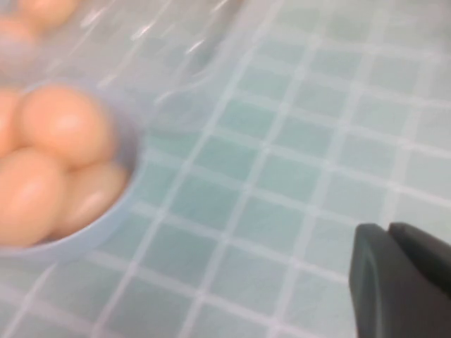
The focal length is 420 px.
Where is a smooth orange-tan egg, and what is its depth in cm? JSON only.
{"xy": [33, 177], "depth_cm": 21.9}
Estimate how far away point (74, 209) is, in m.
0.240
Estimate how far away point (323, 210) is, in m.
0.287
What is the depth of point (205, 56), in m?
0.366
